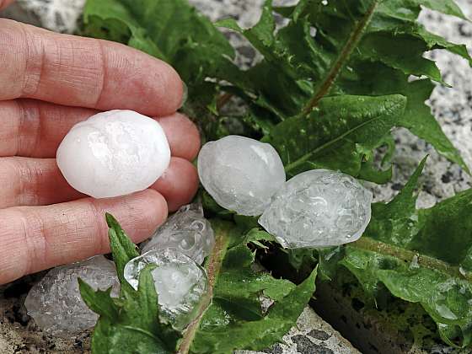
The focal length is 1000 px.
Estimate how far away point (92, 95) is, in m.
0.298
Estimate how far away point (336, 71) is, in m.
0.304
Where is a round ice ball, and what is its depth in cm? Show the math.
Pixel: (114, 153)
Edge pixels: (57, 163), (168, 144)
Span in the image = sqrt((168 - 57)^2 + (163 - 144)^2) = 113 px
True span ≈ 3.1 cm
Depth = focal length * true span / span in the image = 1000 * 3.1 / 113 = 27.4 cm
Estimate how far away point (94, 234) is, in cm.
27.8
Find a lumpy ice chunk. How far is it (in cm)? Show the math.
Pixel: (319, 210)
Edge pixels: (259, 222), (371, 201)
Span in the image = sqrt((371 - 259)^2 + (222 - 201)^2) = 114 px
True span ≈ 3.2 cm
Depth = focal length * true span / span in the image = 1000 * 3.2 / 114 = 28.1 cm
